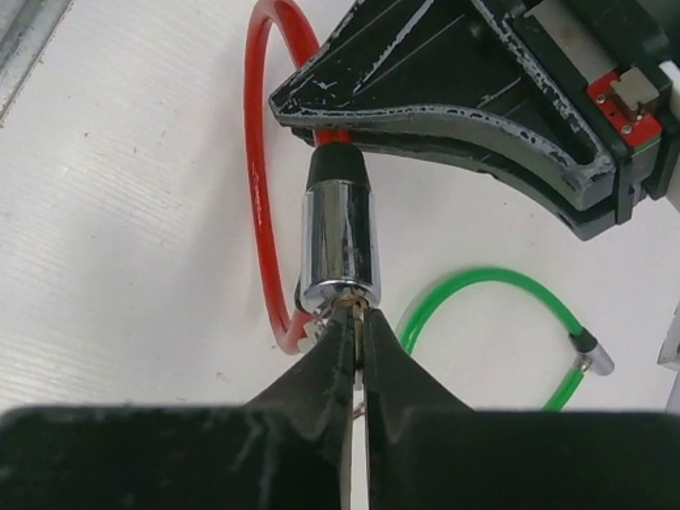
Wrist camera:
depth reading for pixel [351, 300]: 15.1 centimetres
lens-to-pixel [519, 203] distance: 47.0 centimetres
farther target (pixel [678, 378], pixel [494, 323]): Pixel [678, 378]
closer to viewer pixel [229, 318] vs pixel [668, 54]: Pixel [668, 54]
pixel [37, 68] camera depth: 31.1 centimetres
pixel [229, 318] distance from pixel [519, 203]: 28.4 centimetres
